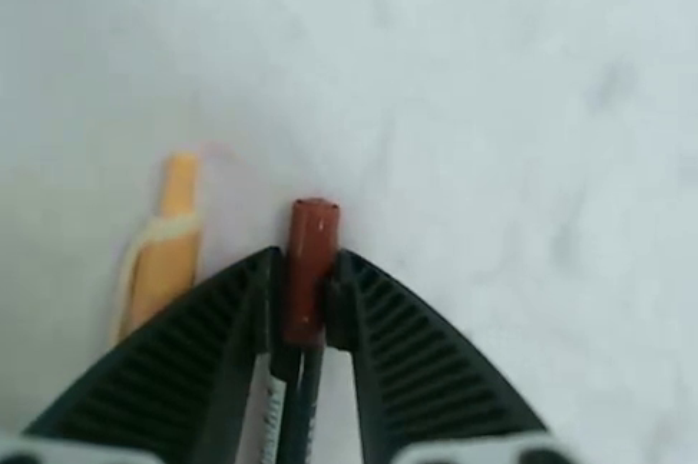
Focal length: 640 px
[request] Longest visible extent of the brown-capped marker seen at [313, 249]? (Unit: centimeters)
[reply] About 3.1 centimeters, I think.
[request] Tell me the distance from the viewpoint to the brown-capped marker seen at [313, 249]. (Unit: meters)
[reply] Estimated at 0.131 meters.
